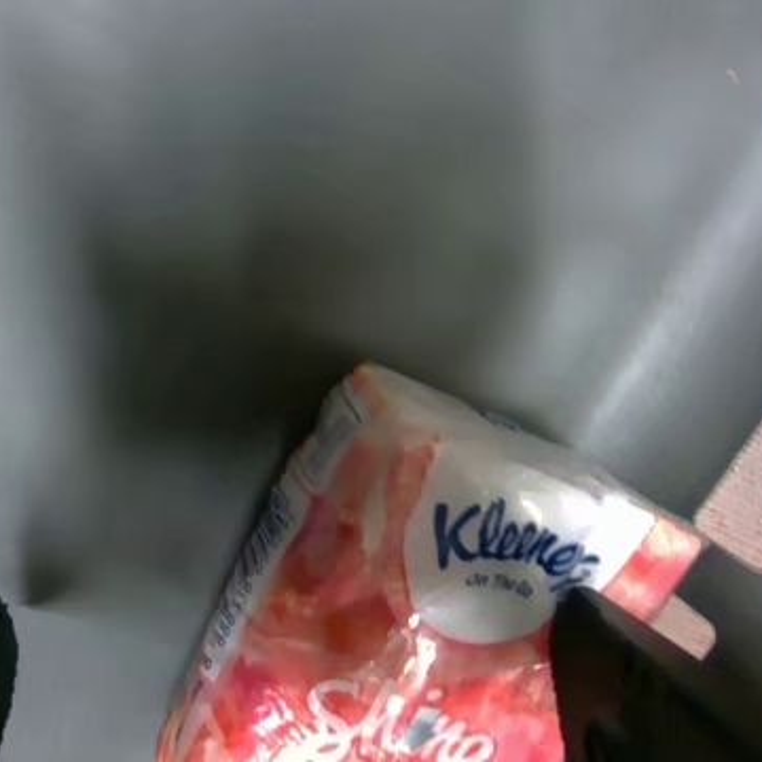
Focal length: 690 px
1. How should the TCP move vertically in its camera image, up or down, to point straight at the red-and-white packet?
Up
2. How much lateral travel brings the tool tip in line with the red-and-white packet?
Right 0.8 inches
